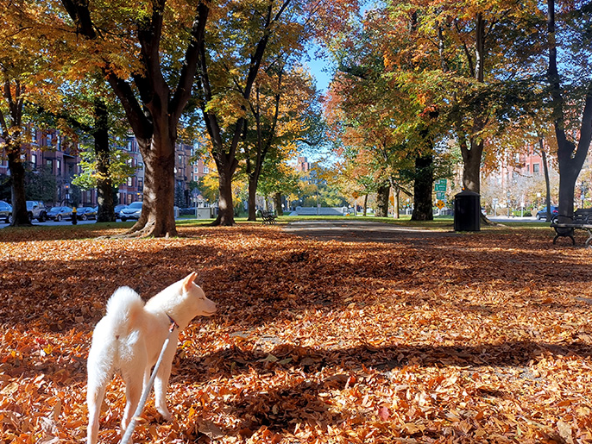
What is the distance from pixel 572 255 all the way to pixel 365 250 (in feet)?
16.5

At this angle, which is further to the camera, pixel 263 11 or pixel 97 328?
pixel 263 11

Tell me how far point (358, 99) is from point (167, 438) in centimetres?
2512

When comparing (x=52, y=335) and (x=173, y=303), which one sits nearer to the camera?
(x=173, y=303)

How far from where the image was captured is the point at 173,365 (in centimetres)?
378

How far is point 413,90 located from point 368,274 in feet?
42.4

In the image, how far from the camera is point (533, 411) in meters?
2.76

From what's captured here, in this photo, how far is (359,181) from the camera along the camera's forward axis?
3608 cm

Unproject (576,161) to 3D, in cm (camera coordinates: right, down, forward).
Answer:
(985, -212, 1471)

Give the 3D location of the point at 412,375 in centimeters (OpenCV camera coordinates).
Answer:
(91, 120, 335)

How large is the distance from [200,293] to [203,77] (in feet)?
62.1

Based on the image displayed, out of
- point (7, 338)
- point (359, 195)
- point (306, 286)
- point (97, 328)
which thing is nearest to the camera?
point (97, 328)

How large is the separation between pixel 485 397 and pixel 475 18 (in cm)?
1947

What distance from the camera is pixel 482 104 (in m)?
14.6

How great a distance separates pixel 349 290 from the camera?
21.5ft

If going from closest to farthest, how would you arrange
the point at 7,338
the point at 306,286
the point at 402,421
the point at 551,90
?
1. the point at 402,421
2. the point at 7,338
3. the point at 306,286
4. the point at 551,90

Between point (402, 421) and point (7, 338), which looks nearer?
point (402, 421)

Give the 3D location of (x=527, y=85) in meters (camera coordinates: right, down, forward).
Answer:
(7.87, -4.63, 14.30)

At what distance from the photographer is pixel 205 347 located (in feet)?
13.9

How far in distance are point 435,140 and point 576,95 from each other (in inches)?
477

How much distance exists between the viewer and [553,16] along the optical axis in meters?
14.6

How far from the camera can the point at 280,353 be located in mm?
4042

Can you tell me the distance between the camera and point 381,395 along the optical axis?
304cm
